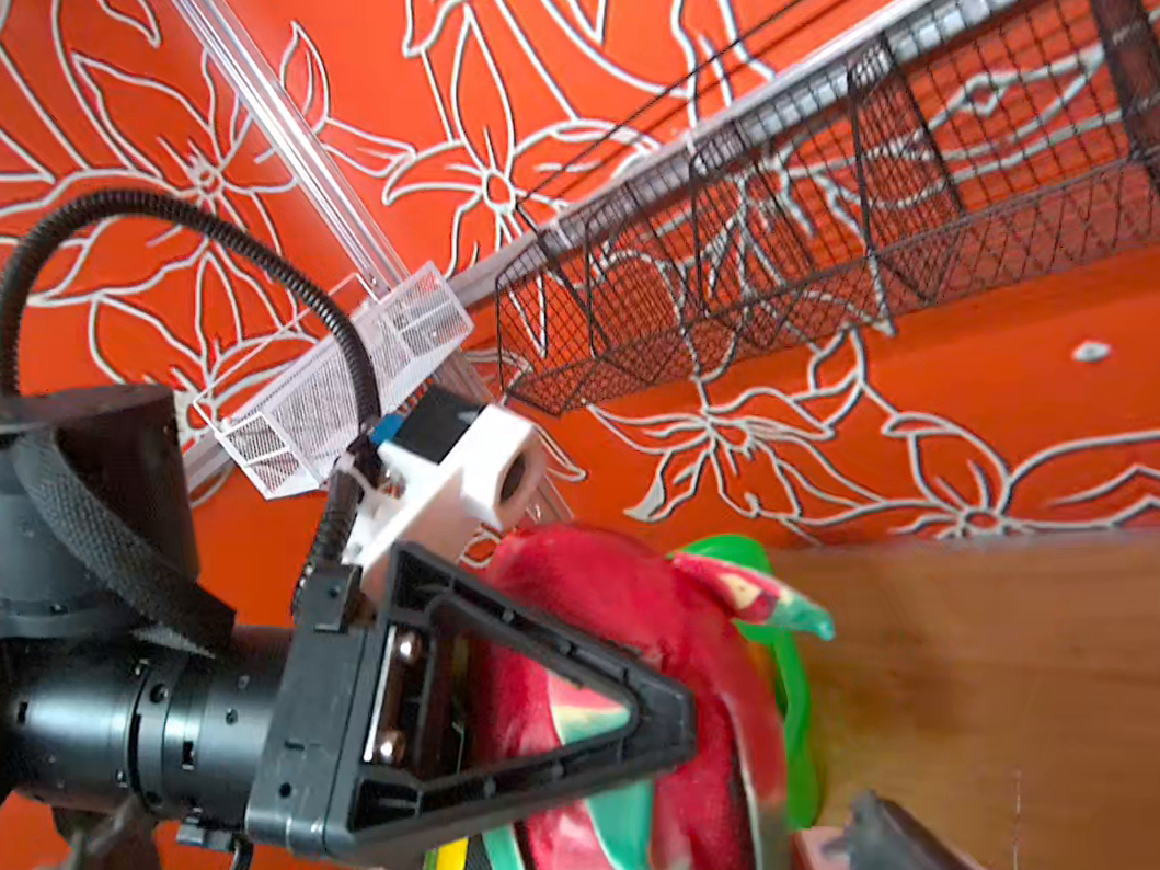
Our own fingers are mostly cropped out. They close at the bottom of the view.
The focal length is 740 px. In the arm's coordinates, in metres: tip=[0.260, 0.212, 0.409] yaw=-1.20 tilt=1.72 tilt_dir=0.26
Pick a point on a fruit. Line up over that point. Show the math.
Fruit: at (627, 603)
Where the gripper would land: below the picture
Offset right in the picture: about 0.015 m
Offset up in the picture: about 0.096 m
Picture right, in the arm's axes = (cos(yaw), sin(yaw)) = (cos(-1.20), sin(-1.20)) = (0.362, -0.932)
Picture up, in the arm's axes = (-sin(yaw), cos(yaw)) = (0.932, 0.362)
Move = offset right * picture right + offset up * picture up = 0.015 * (0.362, -0.932) + 0.096 * (0.932, 0.362) = (0.095, 0.021) m
New position = tip + move = (0.260, 0.212) + (0.095, 0.021) = (0.355, 0.233) m
Length of the move = sqrt(0.095^2 + 0.021^2) = 0.097 m
Lined up already (within 0.02 m)? 0.097 >= 0.02, so no
